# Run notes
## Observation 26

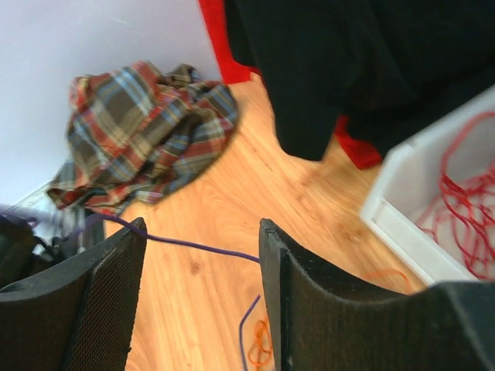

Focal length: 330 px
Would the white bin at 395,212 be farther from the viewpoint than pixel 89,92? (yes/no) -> no
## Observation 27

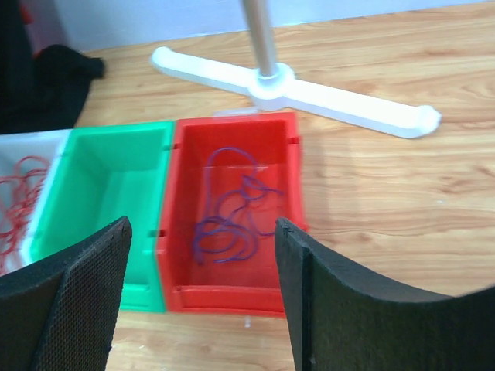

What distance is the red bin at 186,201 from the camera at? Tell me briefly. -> I'd say 12.7 in.
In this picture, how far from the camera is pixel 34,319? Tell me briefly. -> I'd say 2.6 in.
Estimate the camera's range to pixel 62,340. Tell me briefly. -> About 3.1 in.
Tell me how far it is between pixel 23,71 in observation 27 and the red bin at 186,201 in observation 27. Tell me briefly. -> roughly 11.9 in
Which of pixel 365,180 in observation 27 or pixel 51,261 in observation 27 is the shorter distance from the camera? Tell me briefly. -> Pixel 51,261 in observation 27 is closer to the camera.
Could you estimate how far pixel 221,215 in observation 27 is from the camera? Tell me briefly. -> Close to 14.2 in.
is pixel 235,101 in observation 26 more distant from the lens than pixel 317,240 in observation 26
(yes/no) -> yes
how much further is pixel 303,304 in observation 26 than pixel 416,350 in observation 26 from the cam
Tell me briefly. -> Close to 1.4 in.
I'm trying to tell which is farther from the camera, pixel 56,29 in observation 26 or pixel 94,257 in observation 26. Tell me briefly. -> I'd go with pixel 56,29 in observation 26.
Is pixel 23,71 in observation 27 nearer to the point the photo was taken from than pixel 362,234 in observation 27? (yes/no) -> no
